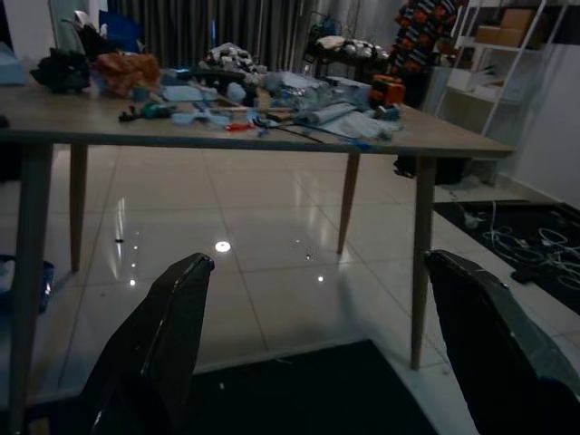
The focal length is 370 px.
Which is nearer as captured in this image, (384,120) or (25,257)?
(25,257)

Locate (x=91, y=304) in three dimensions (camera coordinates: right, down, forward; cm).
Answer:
(-63.6, 27.8, 115.4)

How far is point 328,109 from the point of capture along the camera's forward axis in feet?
2.676

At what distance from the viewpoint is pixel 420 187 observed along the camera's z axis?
0.913 metres

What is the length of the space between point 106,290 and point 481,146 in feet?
3.871

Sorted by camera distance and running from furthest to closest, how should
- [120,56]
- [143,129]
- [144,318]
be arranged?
1. [120,56]
2. [143,129]
3. [144,318]

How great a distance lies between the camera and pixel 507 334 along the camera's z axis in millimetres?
73

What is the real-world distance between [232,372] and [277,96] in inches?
28.64

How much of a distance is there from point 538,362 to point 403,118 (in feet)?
3.254

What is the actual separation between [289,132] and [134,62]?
398 millimetres

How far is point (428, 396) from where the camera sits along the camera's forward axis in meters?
1.003

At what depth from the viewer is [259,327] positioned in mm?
1164

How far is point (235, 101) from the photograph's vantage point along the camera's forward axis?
83.5 cm

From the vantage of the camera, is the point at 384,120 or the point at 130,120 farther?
the point at 384,120

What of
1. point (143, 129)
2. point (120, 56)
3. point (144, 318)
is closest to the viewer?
point (144, 318)

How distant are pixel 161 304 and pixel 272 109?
76.5 cm

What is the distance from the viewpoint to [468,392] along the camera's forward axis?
0.085 meters

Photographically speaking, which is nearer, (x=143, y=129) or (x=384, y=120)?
(x=143, y=129)

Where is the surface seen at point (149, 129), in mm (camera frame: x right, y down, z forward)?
(-248, -150, 634)

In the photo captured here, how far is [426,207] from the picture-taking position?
0.921 meters

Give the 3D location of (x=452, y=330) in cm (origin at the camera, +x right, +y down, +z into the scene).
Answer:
(4.0, 2.9, 9.4)

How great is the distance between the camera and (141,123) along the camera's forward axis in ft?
2.136
